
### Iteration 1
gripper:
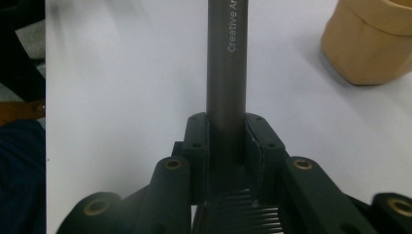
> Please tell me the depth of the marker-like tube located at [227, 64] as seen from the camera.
8 cm
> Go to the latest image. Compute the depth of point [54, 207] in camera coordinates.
19 cm

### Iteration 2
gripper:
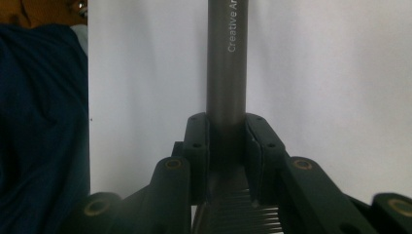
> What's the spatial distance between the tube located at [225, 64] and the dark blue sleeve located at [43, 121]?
26 cm

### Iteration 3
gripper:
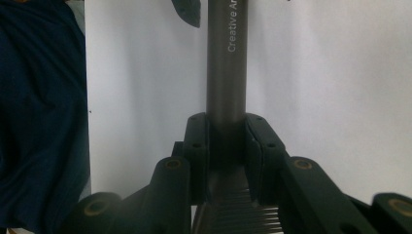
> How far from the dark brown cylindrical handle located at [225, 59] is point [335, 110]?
10 cm

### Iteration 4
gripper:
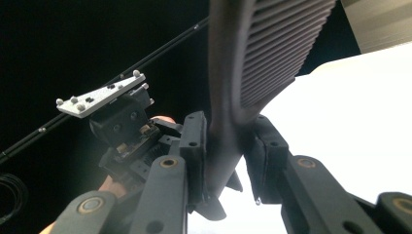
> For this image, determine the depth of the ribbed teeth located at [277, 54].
7 cm
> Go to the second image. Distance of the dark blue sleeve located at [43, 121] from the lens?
24 cm
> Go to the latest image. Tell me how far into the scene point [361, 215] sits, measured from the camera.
5 cm
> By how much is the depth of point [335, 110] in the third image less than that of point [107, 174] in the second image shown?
3 cm
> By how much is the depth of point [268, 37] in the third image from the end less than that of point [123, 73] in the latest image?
97 cm
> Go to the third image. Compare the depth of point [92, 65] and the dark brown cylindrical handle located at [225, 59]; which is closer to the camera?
the dark brown cylindrical handle located at [225, 59]
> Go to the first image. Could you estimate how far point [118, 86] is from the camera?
24 cm
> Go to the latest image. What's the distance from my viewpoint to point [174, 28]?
123 cm
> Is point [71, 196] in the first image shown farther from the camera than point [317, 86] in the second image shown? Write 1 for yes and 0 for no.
1
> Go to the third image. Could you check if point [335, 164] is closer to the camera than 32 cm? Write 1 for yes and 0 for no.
1
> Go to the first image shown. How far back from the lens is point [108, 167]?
20 cm
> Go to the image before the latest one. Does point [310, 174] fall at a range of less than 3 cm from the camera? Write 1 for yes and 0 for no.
0
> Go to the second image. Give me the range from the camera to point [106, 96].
17 cm
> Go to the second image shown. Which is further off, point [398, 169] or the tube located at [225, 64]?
point [398, 169]
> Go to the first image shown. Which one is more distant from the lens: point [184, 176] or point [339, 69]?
point [339, 69]
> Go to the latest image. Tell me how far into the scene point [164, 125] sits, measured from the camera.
21 cm
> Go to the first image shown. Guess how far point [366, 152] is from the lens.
17 cm
